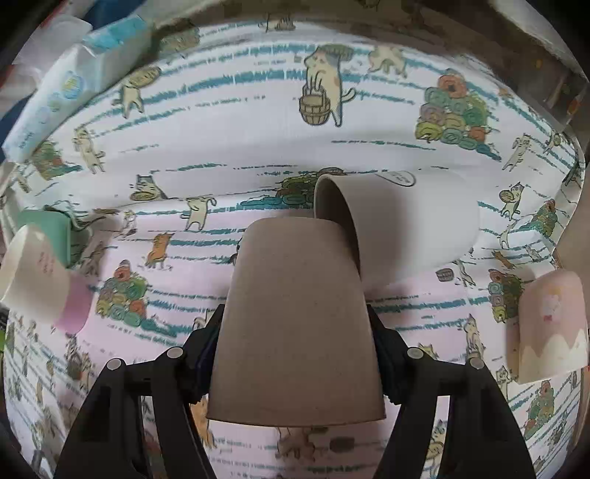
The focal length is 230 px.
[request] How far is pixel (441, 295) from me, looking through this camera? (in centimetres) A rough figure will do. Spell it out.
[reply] sixteen centimetres
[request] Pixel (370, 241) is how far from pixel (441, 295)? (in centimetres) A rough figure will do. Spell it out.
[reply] eleven centimetres
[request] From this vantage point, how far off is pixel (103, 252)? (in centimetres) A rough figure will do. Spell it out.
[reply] nineteen centimetres
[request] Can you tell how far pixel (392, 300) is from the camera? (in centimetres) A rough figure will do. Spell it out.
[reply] sixteen centimetres
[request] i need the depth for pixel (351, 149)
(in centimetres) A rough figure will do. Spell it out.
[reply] fourteen centimetres
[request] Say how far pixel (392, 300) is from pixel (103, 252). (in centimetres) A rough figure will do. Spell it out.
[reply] thirty centimetres
